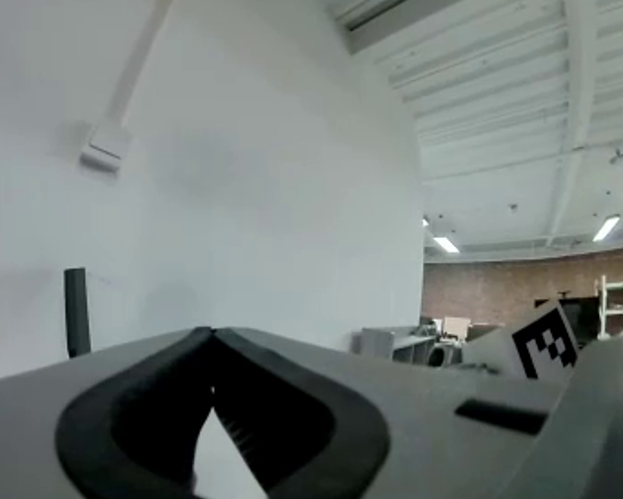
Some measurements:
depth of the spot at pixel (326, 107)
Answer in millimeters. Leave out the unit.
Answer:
1108
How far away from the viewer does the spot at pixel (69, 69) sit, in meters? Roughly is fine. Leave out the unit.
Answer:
0.34
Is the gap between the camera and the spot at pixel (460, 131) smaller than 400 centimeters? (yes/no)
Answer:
Yes.
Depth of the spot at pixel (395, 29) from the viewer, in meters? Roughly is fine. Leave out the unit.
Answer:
1.26
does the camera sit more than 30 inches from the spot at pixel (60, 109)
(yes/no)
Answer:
No.
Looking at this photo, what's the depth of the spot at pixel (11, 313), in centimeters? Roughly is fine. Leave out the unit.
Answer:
29
